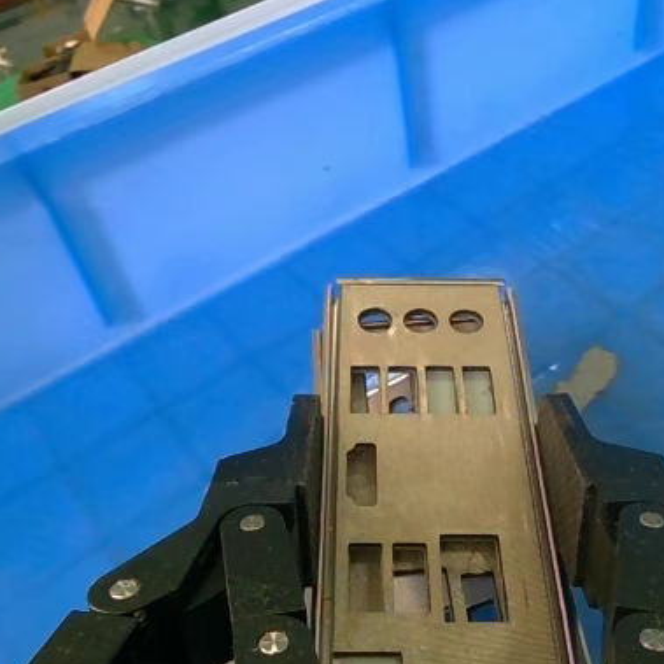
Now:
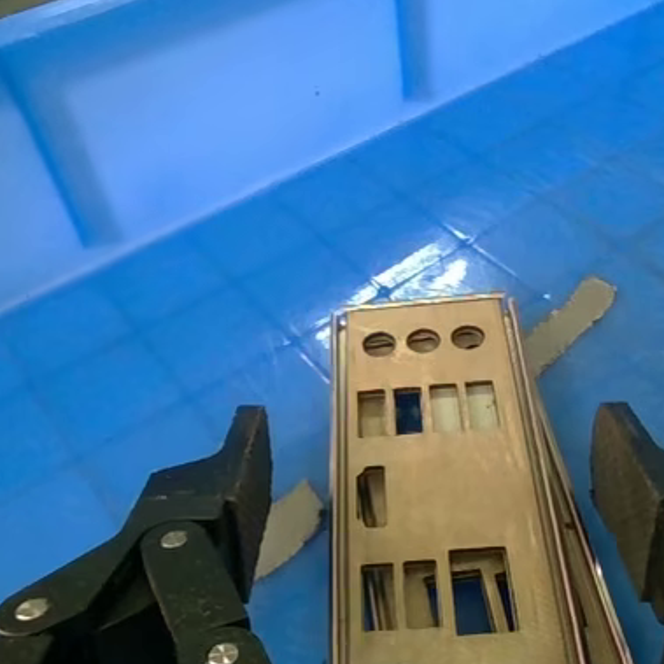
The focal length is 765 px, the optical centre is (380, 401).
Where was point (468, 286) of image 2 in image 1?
hidden
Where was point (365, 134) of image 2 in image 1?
[373, 201]
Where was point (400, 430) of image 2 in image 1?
moved
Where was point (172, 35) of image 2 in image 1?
[187, 128]
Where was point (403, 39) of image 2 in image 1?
[408, 111]
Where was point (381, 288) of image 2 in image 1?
hidden
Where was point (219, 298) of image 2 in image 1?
[237, 374]
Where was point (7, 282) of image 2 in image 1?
[34, 364]
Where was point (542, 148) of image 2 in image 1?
[545, 211]
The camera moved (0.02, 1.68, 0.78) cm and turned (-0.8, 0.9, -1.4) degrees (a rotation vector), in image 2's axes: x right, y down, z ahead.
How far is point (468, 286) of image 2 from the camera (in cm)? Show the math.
Same point in image 1: hidden, so can't triangulate
Estimated depth ~ 21.2 cm
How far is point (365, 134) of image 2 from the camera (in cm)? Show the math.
Same point in image 1: (373, 201)
Lens distortion: small
Corrected for the turn = (373, 201) rotated by (0.8, -0.9, 1.4) degrees = (366, 189)
Shift in y = 189 - 134 = 55 px
Pixels from centre = 189 - 401 = -212 px
Depth = (focal length * move down - pixels from centre * move ahead) / shift = (765 * 1.68 - (-212) * 0.78) / 55 = (1285.2 - (-165.36)) / 55 = 1450.56 / 55 = 26.4 cm
